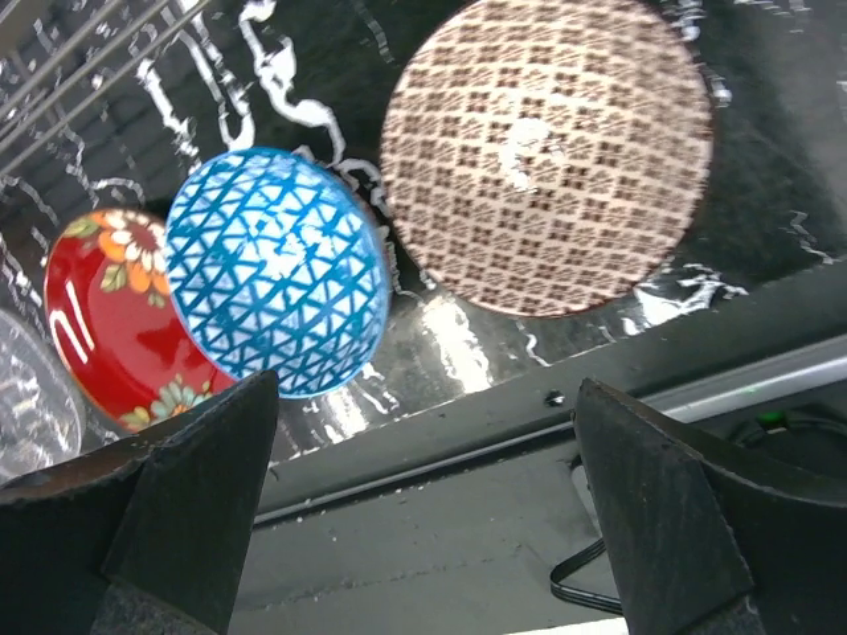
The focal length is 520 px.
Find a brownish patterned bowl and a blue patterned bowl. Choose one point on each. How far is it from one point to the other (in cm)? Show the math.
Brownish patterned bowl: at (548, 131), depth ≈ 18.4 cm
Blue patterned bowl: at (278, 270), depth ≈ 25.6 cm
Offset in the image plane ≈ 12.4 cm
Depth offset = 25.6 - 18.4 = 7.2 cm
Distance = √(offset in the image plane² + depth offset²) = √(12.4² + 7.2²) = 14.3 cm
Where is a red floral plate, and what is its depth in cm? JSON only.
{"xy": [122, 340], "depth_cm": 35.0}
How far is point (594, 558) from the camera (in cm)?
29.5
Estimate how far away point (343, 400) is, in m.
0.318
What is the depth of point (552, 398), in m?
0.295
